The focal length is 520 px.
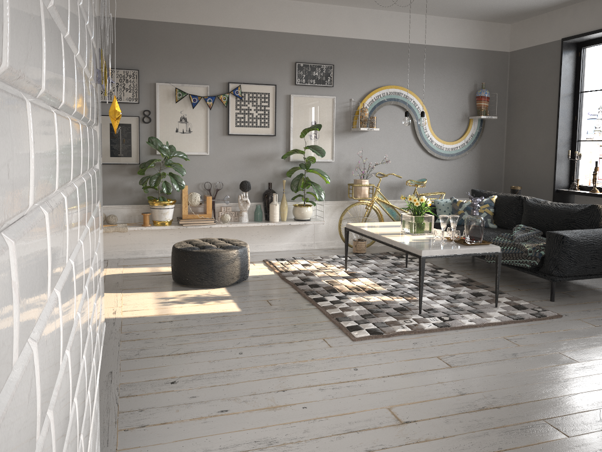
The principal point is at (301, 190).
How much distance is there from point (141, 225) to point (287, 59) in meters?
2.56

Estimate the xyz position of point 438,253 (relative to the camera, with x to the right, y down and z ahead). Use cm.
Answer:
(104, 48, 394)

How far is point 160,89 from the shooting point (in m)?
5.78

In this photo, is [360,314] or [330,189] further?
[330,189]

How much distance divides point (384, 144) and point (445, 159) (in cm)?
92

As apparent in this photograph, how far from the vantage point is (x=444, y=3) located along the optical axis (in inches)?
244

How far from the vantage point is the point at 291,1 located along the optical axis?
6179 millimetres

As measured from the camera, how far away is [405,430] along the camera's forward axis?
2350mm

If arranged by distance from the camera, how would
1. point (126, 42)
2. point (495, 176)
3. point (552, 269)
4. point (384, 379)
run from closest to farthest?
point (384, 379) → point (552, 269) → point (126, 42) → point (495, 176)

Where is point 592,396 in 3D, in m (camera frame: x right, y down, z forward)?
(1.51, 1.07, 2.70)

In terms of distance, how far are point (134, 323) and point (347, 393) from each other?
5.72 ft

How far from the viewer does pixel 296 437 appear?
2.28 m

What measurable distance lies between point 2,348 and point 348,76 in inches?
250

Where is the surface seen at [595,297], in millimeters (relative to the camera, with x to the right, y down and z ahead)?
(2565, 931, 4526)

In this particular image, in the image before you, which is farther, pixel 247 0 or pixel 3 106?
pixel 247 0

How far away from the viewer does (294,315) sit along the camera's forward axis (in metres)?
3.94

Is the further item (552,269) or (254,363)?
(552,269)

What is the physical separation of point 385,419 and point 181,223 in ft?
12.2

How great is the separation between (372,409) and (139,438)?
109cm

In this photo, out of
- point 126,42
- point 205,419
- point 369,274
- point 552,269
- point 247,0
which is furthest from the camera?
point 247,0

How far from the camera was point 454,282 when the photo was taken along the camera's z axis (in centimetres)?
492

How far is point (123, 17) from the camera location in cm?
562

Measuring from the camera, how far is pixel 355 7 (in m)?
6.44
